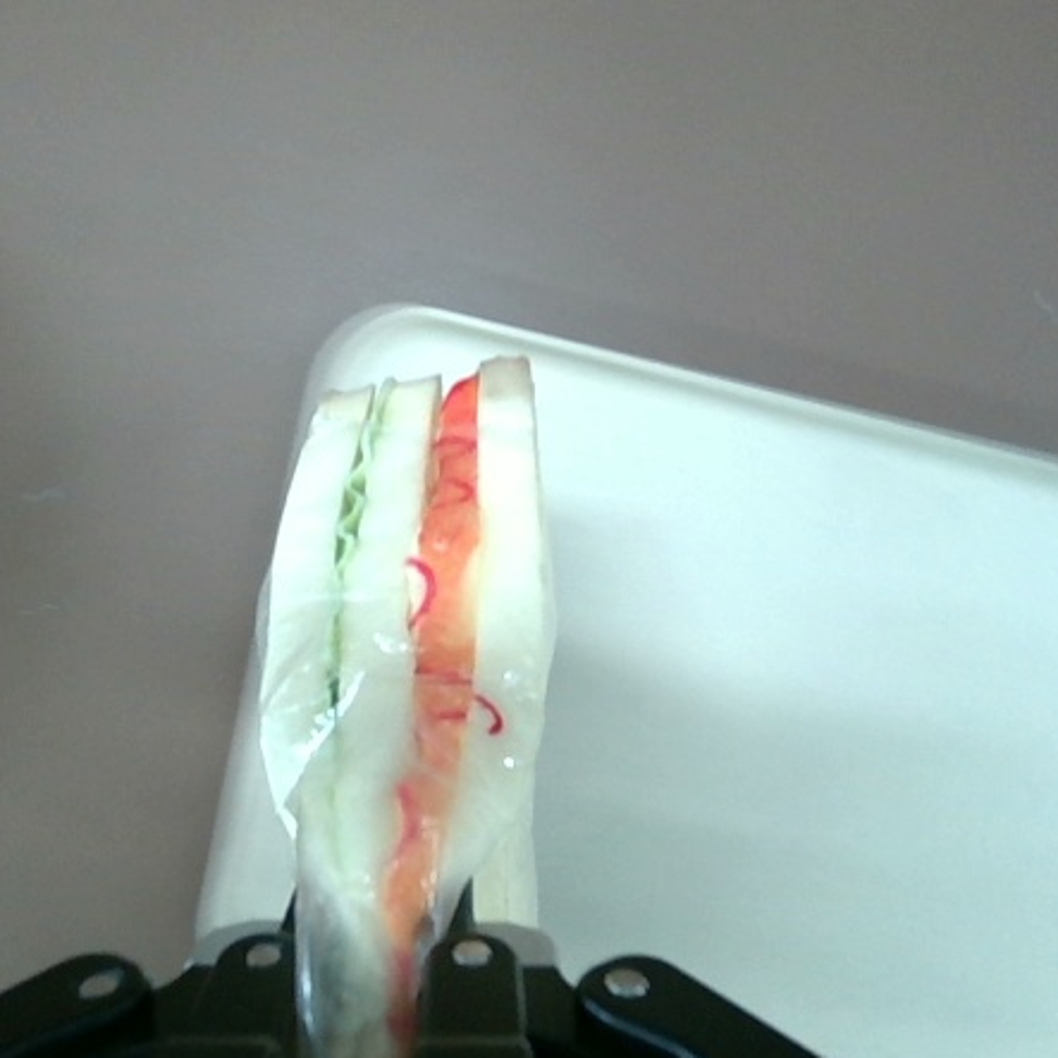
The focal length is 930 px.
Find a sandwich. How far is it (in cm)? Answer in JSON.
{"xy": [407, 646], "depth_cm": 14.7}
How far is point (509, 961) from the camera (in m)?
0.116
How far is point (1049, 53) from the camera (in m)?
0.315
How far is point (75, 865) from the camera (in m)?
0.357
